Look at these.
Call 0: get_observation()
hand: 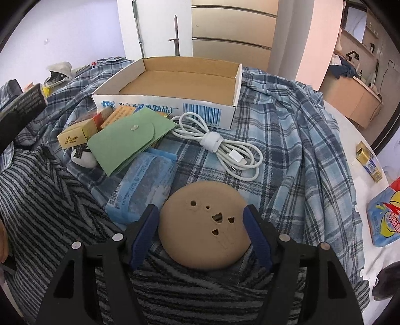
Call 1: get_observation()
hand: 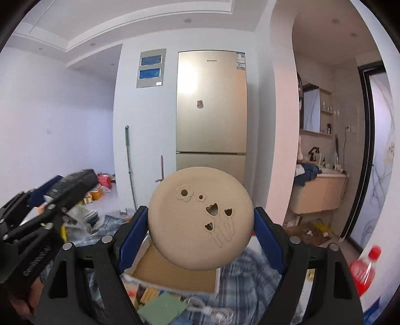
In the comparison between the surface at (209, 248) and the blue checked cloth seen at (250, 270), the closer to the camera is the surface at (209, 248).
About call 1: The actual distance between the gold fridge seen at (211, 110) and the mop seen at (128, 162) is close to 47.2 inches.
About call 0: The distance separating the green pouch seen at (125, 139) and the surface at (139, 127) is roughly 0.9 inches.
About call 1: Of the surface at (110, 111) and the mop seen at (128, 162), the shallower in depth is the mop seen at (128, 162).
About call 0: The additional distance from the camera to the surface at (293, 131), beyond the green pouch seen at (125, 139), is 1.4 inches.
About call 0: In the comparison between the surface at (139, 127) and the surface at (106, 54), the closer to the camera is the surface at (139, 127).
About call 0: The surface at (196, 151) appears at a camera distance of 7.1 inches.
